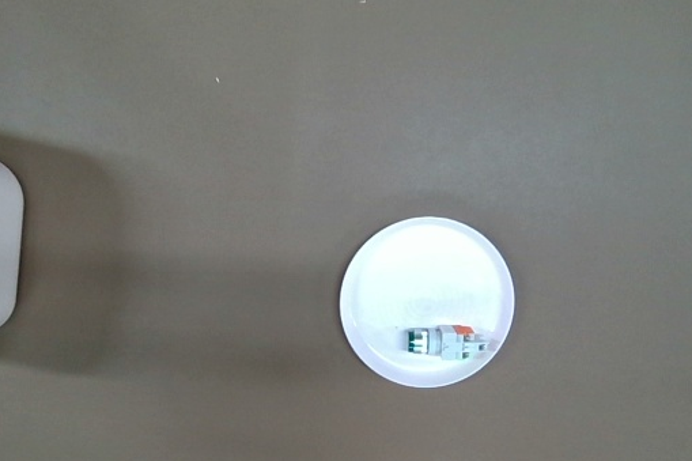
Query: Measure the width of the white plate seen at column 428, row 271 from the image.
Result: 18.6 centimetres
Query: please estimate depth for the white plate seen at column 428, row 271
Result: 57.0 centimetres
